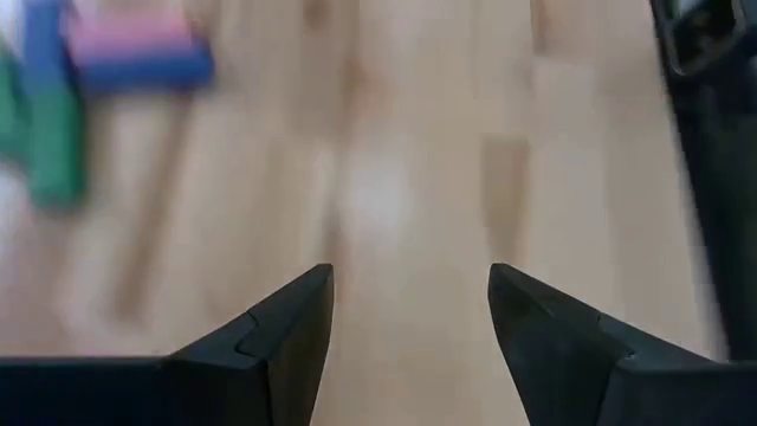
Depth-wise, along the approach, the green block at 56,169 lies in front of the fingers by 10.5 centimeters.
Aligning the claw with the blue block at 163,70 in the gripper frame takes 14.1 centimeters left and 6.0 centimeters up.
Compared with the jaws, the green block at 56,169 is off to the left.
